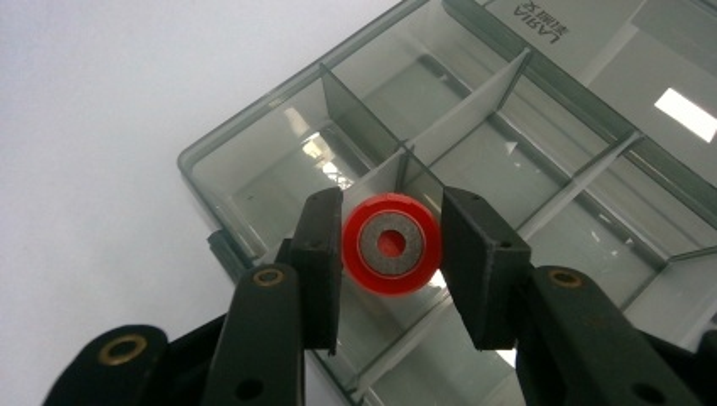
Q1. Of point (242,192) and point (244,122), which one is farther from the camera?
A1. point (242,192)

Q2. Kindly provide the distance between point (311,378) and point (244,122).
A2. 3.9 inches

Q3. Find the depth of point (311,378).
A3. 5.5 inches

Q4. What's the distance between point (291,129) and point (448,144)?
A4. 2.7 inches

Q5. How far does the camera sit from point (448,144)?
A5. 6.3 inches

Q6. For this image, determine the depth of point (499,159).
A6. 6.6 inches

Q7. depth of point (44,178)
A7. 6.8 inches

